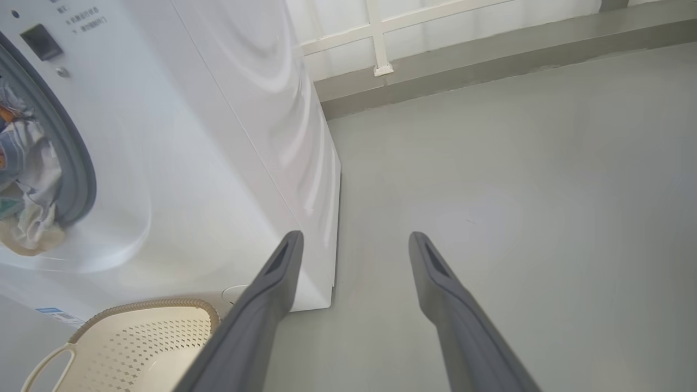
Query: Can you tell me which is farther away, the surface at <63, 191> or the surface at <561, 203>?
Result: The surface at <561, 203>
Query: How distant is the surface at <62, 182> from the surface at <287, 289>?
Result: About 38.3cm
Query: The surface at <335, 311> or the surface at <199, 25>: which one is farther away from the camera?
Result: The surface at <335, 311>
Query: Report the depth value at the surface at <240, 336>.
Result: About 6.4cm
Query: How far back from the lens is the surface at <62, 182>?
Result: About 30.0cm
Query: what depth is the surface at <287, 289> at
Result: About 8.6cm
